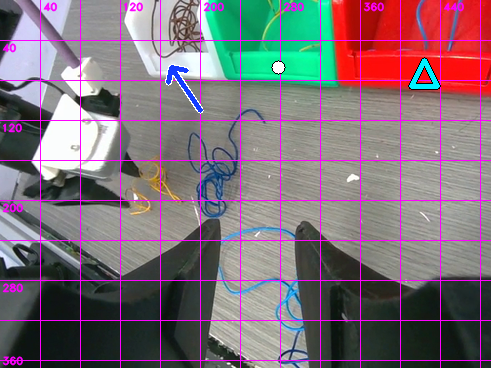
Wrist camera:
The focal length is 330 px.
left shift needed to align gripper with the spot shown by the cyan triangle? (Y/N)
N
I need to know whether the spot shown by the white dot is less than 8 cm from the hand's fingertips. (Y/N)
N
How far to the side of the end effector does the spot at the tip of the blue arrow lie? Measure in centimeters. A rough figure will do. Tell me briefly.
Should be 10 cm left.
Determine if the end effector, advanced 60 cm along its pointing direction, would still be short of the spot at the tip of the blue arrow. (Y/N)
N
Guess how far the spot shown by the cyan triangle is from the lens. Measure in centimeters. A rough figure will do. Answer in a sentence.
That's 23 cm.
